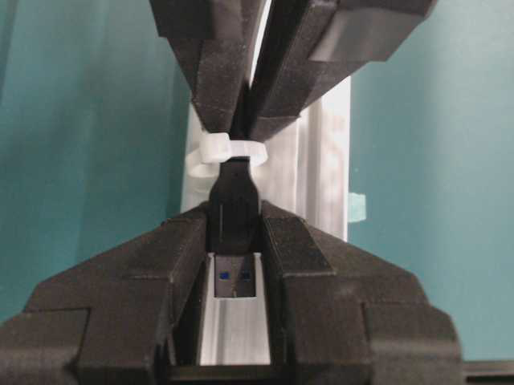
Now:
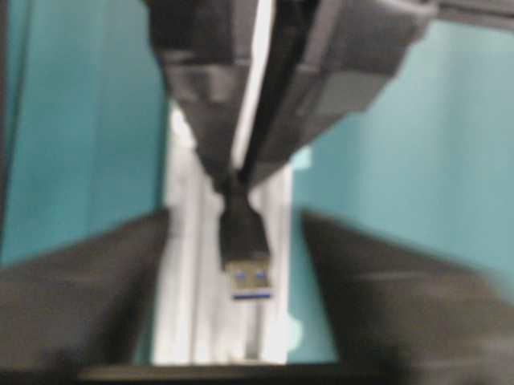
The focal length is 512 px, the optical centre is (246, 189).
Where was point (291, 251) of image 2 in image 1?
hidden
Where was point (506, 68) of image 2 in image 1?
out of view
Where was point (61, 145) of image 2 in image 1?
[42, 191]
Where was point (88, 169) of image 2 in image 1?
[76, 223]
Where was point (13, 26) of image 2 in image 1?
out of view
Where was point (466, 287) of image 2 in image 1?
on the gripper
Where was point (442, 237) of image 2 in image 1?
out of view
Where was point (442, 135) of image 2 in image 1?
out of view
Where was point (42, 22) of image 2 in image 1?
[24, 36]
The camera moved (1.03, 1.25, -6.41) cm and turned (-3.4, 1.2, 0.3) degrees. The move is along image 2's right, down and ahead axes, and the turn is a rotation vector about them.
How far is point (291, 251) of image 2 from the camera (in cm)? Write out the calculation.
Match in image 1: hidden, so can't triangulate
Depth by eye ≈ 26.6 cm
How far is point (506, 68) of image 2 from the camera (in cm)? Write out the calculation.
Match in image 1: out of view, so can't triangulate
Depth by eye ≈ 28.4 cm
